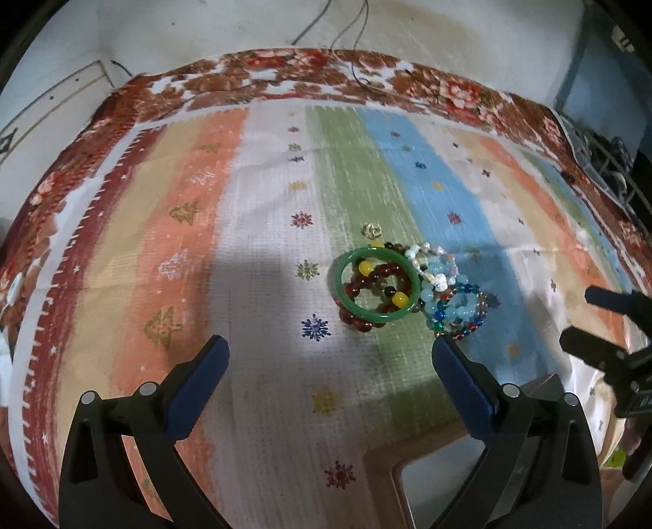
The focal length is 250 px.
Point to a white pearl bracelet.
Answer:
(431, 265)

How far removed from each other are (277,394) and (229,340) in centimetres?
5.5

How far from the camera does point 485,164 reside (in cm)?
39.8

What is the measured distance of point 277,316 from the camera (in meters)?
0.194

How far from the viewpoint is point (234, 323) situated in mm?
185

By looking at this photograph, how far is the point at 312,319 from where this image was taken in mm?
197

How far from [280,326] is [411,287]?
11.9 cm

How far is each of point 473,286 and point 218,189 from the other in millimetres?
304

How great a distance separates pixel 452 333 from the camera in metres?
0.200

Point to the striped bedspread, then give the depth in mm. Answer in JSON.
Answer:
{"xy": [260, 195], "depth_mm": 272}

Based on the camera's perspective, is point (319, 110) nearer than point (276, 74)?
Yes

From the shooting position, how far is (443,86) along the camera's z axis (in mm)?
614

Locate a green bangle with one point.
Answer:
[377,287]

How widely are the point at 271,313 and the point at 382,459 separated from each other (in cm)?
14.3

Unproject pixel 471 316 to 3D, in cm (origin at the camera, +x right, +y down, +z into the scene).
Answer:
(13.6, 4.6, 21.1)

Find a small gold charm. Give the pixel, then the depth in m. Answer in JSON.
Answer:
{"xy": [371, 231], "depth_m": 0.258}

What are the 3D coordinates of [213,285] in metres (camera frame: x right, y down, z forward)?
(-0.102, 0.015, 0.201)

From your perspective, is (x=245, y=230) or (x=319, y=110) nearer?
(x=245, y=230)

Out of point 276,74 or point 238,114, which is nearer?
point 238,114

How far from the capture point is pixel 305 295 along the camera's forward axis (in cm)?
20.8

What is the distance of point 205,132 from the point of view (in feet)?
1.177

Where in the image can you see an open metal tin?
(411, 479)
